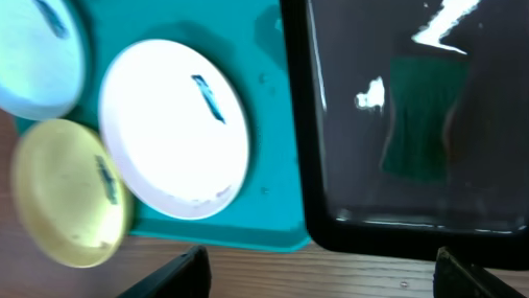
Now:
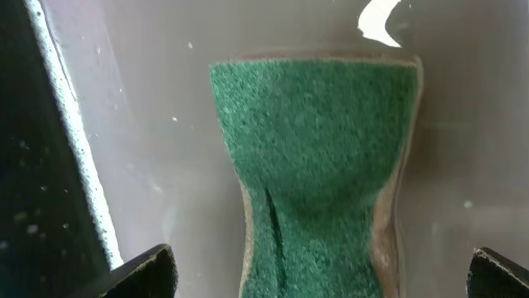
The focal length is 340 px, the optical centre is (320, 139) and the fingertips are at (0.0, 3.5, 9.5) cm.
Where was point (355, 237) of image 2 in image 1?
[436, 129]
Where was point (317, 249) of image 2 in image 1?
[421, 132]
